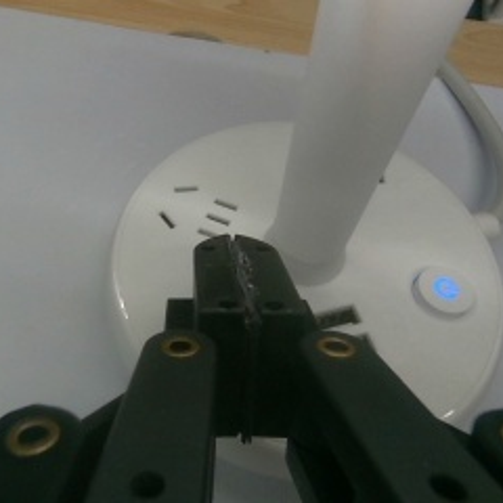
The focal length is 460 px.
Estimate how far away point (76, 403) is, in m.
0.14
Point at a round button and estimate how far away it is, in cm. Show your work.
Position in the image: (443, 288)
Edges: (417, 277), (473, 305)
Apparent size = √((473 − 417)² + (305 − 277)²) = 63 px
Actual size ≈ 1.7 cm
Depth = focal length × actual size / apparent size = 460 × 1.7 / 63 = 12.4 cm
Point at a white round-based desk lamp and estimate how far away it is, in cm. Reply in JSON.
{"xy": [304, 185], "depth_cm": 10.9}
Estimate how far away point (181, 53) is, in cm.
24.5
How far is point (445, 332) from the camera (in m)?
0.13
